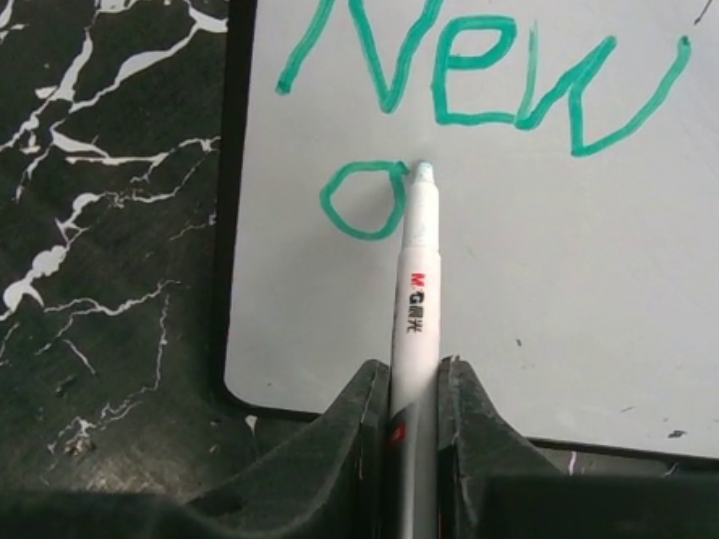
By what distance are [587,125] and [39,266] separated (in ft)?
0.69

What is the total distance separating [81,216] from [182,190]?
0.04 meters

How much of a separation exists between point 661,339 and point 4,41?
27.1 cm

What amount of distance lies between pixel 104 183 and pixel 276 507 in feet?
0.79

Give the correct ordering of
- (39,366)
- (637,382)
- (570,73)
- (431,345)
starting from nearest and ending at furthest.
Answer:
(431,345), (570,73), (637,382), (39,366)

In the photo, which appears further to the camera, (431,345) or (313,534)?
(431,345)

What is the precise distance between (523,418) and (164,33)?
0.21 metres

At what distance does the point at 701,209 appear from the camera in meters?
0.19

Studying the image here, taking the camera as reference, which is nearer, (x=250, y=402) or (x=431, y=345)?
(x=431, y=345)

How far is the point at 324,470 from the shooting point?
0.09 meters

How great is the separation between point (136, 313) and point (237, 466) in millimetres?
72

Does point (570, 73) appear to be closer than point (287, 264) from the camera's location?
Yes

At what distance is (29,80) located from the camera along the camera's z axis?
291mm

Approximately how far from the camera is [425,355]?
0.14m

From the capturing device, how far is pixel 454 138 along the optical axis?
176 millimetres

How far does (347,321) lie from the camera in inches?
8.99

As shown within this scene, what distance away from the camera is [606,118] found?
16.9cm

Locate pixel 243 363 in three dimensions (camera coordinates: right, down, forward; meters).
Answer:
(-0.038, 0.032, 0.246)

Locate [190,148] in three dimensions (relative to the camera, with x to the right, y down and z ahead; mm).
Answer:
(-67, -49, 297)

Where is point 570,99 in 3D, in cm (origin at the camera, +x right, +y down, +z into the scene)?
(5.1, -4.1, 16.6)

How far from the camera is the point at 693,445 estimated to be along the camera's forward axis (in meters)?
0.27

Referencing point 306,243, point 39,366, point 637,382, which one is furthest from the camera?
point 39,366

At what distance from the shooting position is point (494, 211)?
192 mm
